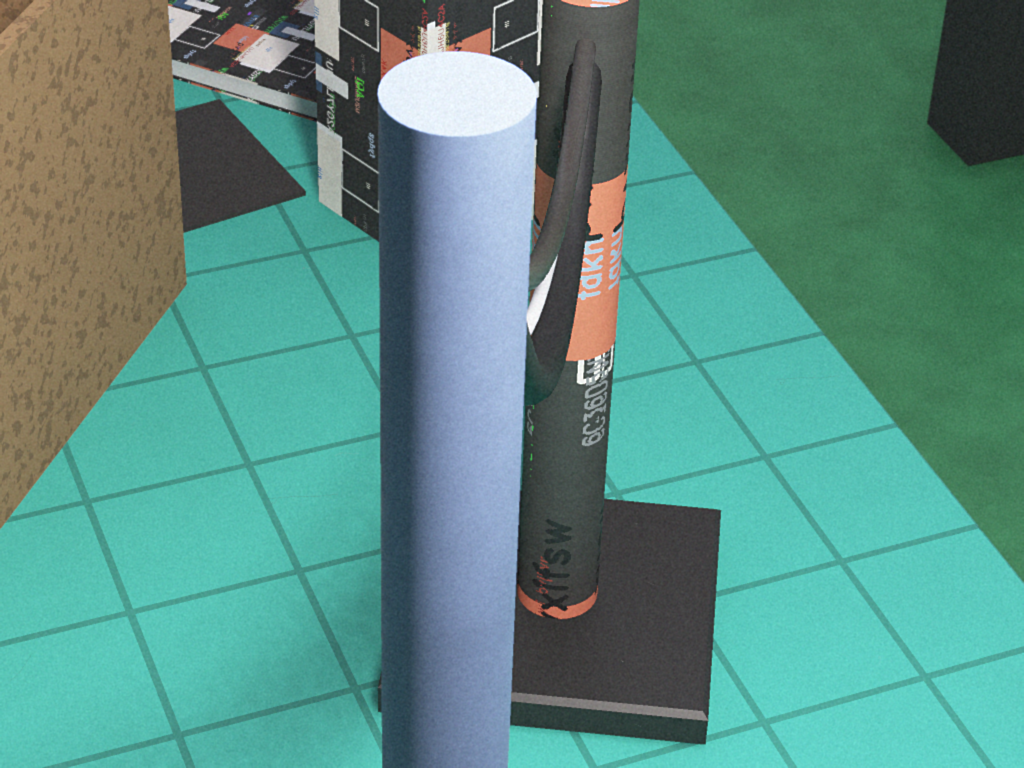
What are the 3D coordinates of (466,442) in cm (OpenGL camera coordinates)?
(-0.6, -0.8, -34.5)

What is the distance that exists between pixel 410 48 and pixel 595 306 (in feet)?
0.74

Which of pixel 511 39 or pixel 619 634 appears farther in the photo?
pixel 511 39

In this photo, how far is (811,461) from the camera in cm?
88.5

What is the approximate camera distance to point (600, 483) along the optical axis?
2.518ft

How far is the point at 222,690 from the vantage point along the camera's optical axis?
2.582 feet

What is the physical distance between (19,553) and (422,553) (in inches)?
19.74

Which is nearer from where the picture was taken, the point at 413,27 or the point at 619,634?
the point at 619,634

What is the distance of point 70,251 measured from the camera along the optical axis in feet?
2.78

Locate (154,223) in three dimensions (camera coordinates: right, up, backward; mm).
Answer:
(-134, 60, -913)

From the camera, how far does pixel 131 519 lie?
2.787ft

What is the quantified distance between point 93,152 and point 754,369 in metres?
0.26

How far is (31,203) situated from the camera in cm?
80.9

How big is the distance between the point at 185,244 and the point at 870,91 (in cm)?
141.8

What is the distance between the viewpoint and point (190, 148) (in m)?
1.03

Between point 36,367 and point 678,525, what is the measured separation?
22.9cm

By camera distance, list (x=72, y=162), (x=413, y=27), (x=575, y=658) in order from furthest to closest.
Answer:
(x=413, y=27) → (x=72, y=162) → (x=575, y=658)

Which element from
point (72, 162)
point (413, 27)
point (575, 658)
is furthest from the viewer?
point (413, 27)

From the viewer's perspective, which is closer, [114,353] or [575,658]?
[575,658]

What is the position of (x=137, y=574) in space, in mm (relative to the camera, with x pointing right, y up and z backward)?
(-128, -65, -828)

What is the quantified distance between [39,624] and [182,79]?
1.122 ft

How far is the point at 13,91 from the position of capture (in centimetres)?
77.8

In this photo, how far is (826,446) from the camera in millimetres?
892
